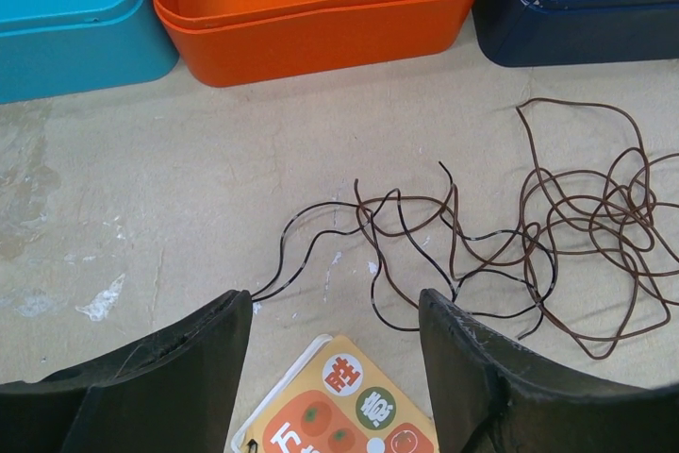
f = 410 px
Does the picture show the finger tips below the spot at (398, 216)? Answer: yes
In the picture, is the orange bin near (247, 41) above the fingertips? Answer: yes
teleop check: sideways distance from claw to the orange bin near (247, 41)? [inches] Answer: left by 2.0 in
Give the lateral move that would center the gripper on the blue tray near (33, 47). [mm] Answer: left by 162 mm
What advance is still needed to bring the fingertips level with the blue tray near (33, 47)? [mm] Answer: approximately 133 mm
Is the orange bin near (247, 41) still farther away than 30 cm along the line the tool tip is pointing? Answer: no
